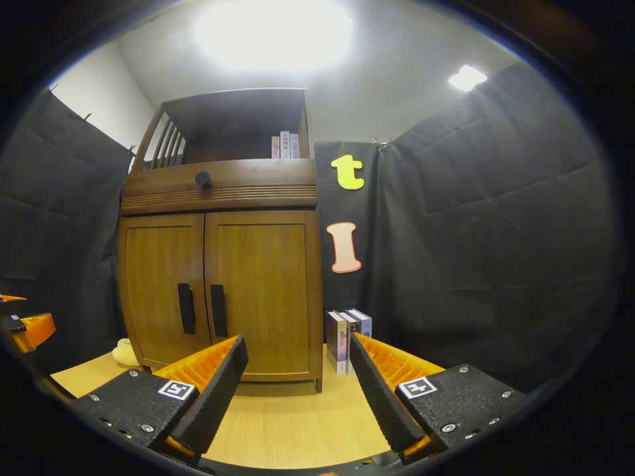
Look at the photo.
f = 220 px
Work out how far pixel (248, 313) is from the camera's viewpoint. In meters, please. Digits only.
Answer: 0.455
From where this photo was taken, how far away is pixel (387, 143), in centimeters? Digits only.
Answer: 130.8
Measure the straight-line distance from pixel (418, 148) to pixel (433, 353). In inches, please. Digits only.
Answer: 45.8
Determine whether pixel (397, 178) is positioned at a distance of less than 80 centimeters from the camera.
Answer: no
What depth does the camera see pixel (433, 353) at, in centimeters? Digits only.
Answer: 70.1
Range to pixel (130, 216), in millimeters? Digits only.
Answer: 413
